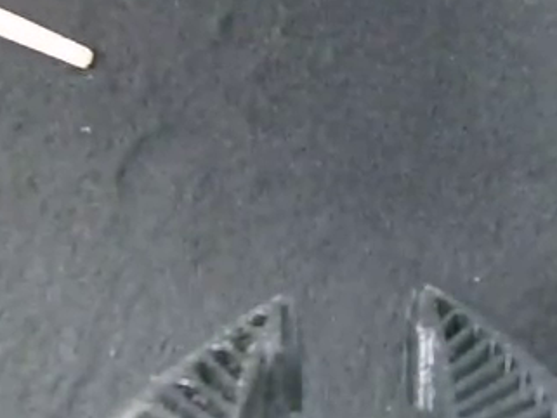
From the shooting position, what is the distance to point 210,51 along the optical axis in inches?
7.58

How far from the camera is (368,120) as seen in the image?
0.603 ft

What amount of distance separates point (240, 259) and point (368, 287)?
3.0 cm

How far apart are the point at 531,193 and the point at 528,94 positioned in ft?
0.08

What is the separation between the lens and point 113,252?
18.3cm

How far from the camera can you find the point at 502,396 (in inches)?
4.00

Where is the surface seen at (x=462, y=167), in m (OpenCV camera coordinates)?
(0.042, -0.010, 0.178)

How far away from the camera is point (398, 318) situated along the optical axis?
0.565 ft

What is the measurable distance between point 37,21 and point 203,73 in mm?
43

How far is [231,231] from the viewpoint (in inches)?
7.13

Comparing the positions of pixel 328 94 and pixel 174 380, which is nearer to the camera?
pixel 174 380

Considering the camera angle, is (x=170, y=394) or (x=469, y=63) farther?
(x=469, y=63)

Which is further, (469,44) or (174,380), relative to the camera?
(469,44)

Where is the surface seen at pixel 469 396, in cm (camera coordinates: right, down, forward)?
(2.5, 2.5, 10.3)

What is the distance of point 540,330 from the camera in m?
0.17

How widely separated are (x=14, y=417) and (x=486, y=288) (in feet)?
0.35

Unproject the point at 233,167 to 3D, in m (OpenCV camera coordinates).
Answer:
(-0.010, -0.010, 0.185)

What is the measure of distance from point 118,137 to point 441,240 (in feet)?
0.26

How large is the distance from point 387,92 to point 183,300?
0.07 metres

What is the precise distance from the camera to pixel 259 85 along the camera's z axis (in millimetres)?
189

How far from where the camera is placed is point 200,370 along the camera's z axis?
111mm
